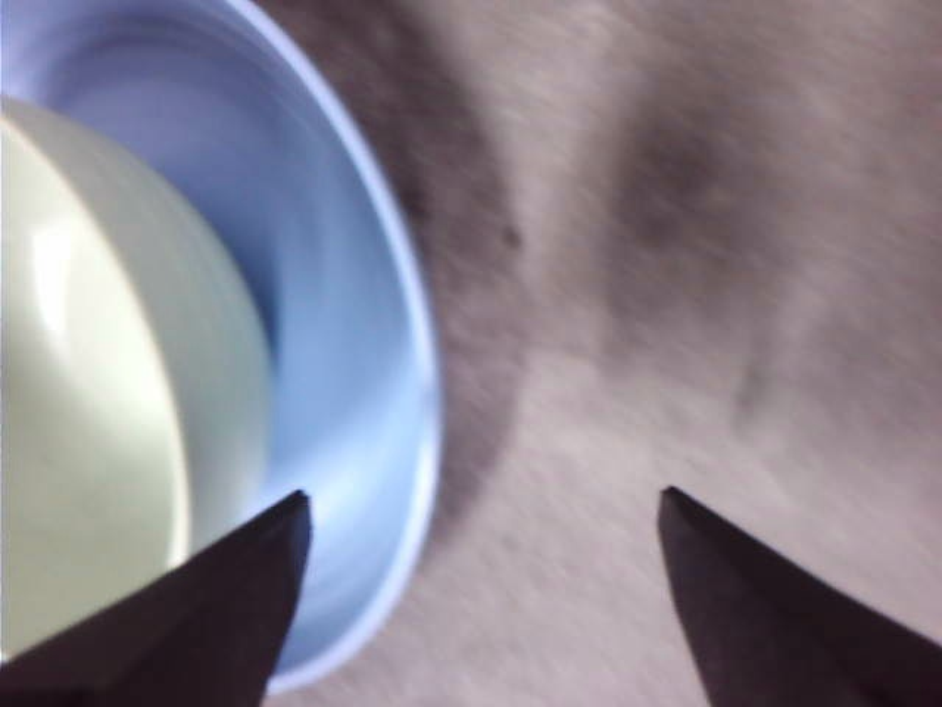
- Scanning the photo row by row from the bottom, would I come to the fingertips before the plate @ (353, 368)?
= Yes.
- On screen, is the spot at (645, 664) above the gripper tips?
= No.
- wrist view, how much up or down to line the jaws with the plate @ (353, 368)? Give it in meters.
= 0.005 up
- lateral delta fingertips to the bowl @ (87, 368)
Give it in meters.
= 0.124 to the left
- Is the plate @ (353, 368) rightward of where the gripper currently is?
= No.
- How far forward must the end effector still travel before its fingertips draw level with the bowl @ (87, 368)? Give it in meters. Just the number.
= 0.088
